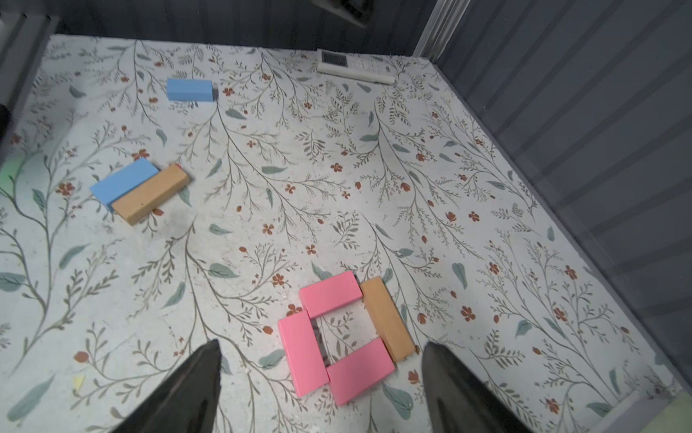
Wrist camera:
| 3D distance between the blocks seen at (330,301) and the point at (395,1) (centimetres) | 57.0 |
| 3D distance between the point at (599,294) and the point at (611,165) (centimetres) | 18.3 |
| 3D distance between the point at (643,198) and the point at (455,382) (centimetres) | 50.8 |
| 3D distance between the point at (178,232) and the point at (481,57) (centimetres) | 66.3 |
